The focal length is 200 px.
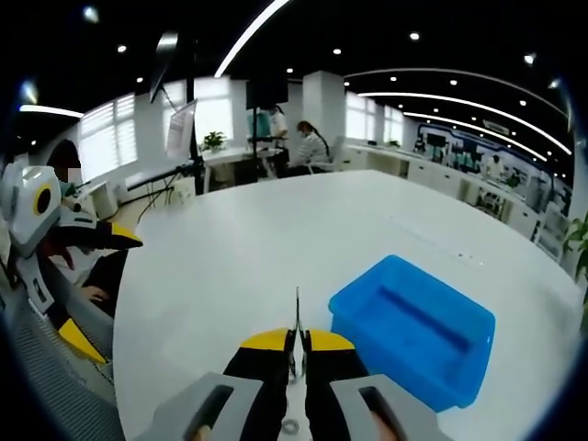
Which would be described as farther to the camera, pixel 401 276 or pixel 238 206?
pixel 238 206

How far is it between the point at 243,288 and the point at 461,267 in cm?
38.5

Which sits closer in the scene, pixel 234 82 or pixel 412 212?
pixel 412 212

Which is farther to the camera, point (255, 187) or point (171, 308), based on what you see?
point (255, 187)

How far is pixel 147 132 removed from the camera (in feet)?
9.096

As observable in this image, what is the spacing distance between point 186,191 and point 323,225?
0.414m

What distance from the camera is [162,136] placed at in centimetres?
300.7

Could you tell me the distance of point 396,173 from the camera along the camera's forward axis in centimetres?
342.7

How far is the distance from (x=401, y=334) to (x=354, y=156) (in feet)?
11.371

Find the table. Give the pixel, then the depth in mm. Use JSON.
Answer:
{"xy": [221, 258], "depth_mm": 304}

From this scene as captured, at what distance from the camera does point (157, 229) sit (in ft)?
1.303

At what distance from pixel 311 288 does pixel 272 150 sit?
2181mm

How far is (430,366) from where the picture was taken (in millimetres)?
131

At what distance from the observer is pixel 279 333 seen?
0.095 metres

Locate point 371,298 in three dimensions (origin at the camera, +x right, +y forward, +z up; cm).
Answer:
(9.5, 22.4, -8.0)

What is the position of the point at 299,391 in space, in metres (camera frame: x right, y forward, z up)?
(0.002, 0.131, -0.139)

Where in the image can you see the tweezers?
(298,326)

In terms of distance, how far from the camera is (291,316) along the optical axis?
0.690 ft

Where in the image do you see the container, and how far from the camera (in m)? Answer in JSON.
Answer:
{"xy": [413, 332], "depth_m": 0.174}

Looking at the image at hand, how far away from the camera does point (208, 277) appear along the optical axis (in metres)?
0.263
